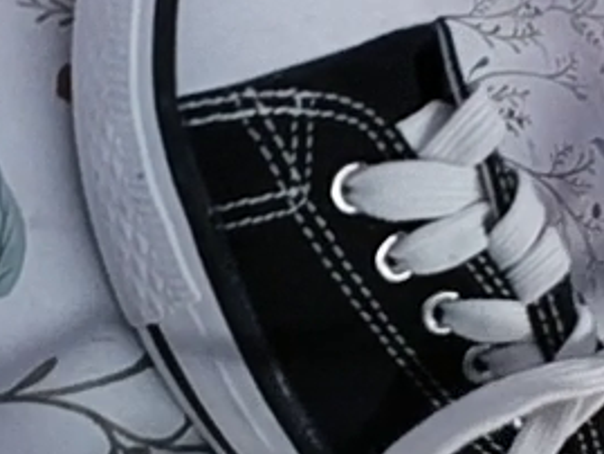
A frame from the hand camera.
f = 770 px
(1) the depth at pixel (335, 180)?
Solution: 5.4 in, roughly.
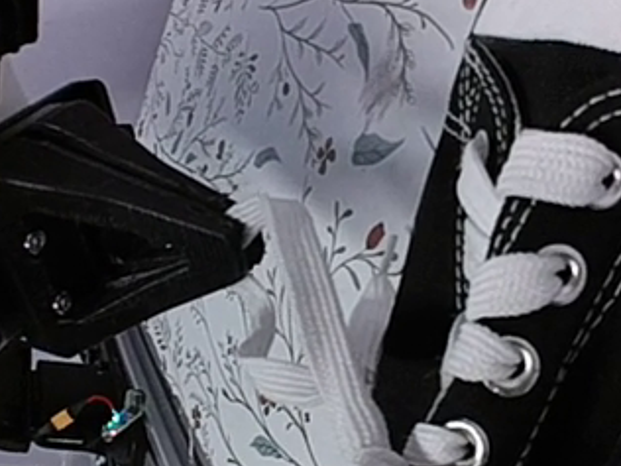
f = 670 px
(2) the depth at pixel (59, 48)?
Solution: 24.6 in, roughly.
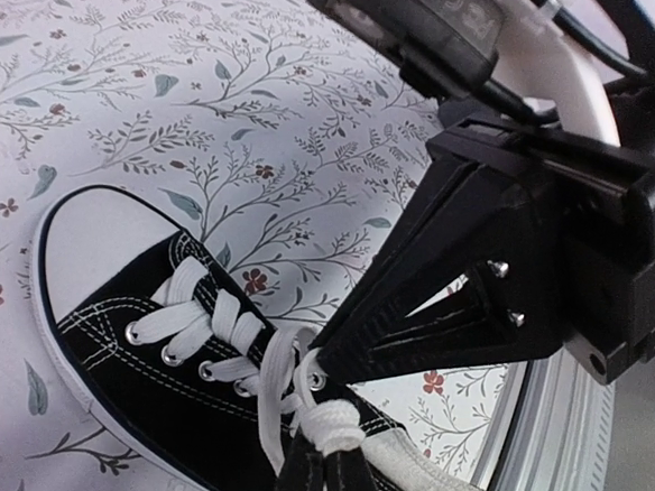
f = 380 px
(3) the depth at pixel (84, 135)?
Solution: 8.3 in, roughly.
